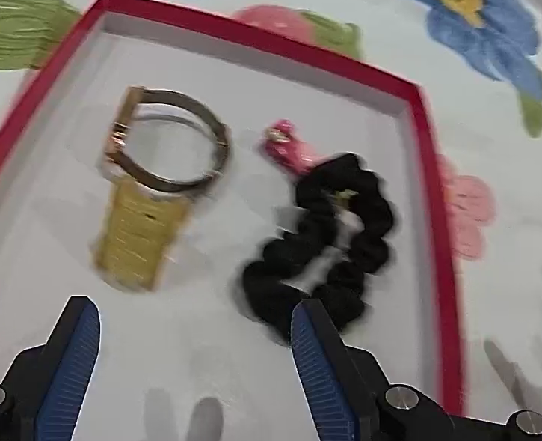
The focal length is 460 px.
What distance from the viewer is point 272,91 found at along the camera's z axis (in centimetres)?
26.8

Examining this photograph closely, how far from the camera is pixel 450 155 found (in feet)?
0.974

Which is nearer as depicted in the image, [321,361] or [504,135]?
[321,361]

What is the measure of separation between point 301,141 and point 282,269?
0.266ft

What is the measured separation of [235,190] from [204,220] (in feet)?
0.081

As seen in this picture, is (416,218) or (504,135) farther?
(504,135)

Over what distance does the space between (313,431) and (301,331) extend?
0.083 metres

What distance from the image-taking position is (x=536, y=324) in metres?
0.252

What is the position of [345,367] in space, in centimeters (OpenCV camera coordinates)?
(1.6, 3.0, 9.0)

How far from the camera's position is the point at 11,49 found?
20.6 cm

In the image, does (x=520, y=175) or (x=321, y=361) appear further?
(x=520, y=175)

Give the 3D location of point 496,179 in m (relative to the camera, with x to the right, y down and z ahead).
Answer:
(0.164, -0.027, 0.304)

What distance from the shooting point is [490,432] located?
0.075 meters

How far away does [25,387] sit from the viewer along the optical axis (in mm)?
73

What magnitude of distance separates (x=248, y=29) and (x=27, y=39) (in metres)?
0.131

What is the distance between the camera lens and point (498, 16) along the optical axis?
45.8 centimetres

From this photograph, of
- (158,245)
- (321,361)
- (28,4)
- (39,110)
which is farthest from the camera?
(28,4)

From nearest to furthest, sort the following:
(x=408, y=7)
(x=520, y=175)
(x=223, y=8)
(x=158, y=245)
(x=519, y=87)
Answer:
1. (x=158, y=245)
2. (x=223, y=8)
3. (x=520, y=175)
4. (x=408, y=7)
5. (x=519, y=87)

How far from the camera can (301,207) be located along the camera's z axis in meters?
0.229

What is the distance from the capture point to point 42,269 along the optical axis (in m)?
0.167

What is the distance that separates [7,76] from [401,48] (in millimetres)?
277

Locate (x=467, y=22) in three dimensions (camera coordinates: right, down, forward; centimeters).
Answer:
(21.4, -20.0, 42.1)

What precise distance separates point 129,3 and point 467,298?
0.261 meters
